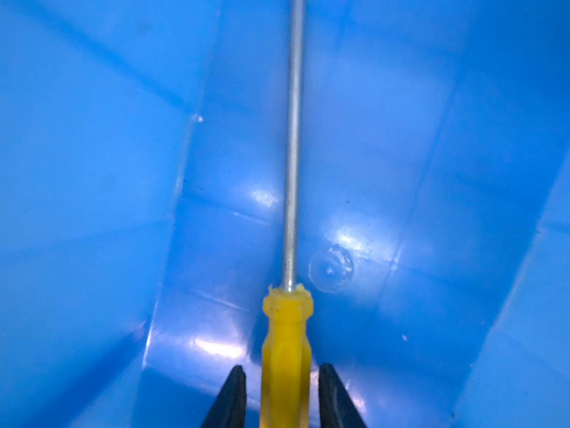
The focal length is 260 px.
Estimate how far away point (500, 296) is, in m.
0.095
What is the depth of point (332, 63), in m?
0.088
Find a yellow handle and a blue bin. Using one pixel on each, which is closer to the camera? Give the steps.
Yellow handle: pixel (289, 308), depth ≈ 8.2 cm
Blue bin: pixel (85, 138), depth ≈ 5.5 cm
Comparison: 5.5 < 8.2
Closer: blue bin
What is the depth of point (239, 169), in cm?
9.3
